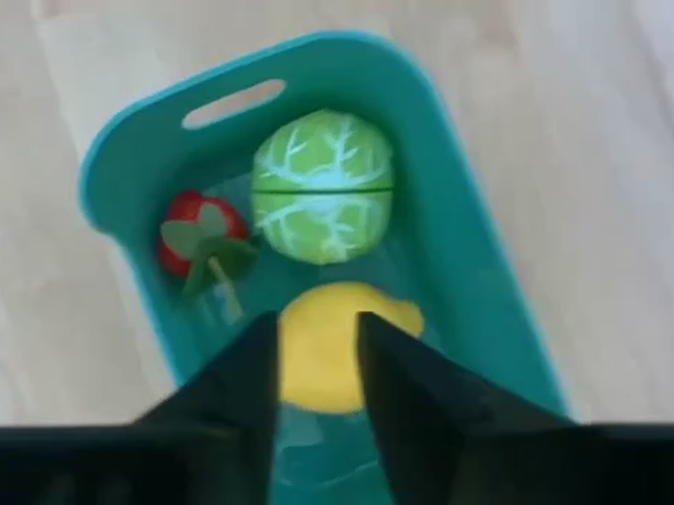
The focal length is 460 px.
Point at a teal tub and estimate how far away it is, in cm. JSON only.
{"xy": [466, 211], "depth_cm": 13.8}
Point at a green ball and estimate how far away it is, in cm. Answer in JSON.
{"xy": [322, 188], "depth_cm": 14.3}
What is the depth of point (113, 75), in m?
0.19
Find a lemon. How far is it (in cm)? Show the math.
Pixel: (318, 344)
Edge pixels: (351, 282), (351, 414)
Span in pixels = 414 - 282 = 132 px
Physical span ≈ 4.1 cm
Distance = focal length · physical span / span in pixels = 460 · 4.1 / 132 = 14.3 cm
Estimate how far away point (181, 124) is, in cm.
14.5
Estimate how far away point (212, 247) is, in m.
0.15
